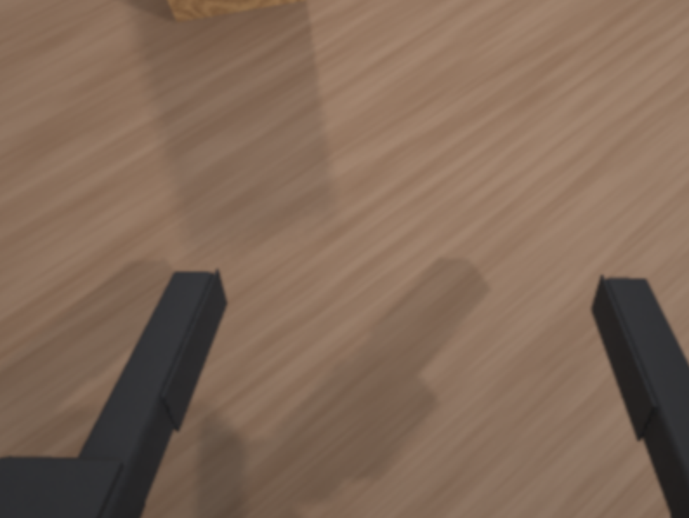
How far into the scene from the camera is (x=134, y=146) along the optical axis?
0.495 feet

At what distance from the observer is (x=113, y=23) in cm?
15.4

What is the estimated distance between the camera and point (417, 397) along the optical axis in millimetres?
150

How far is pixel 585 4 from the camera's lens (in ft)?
0.545

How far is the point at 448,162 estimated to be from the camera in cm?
15.7

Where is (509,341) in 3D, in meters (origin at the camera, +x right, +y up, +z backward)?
(0.047, -0.023, -0.154)

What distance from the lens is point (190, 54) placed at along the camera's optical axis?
154 mm

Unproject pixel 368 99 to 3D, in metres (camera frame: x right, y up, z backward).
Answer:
(0.007, 0.048, -0.157)

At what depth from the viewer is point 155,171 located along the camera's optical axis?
151mm

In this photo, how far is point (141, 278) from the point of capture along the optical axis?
0.148 metres

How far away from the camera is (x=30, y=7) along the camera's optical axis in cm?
15.2

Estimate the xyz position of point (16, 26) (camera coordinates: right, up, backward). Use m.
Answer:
(-0.089, 0.064, -0.151)
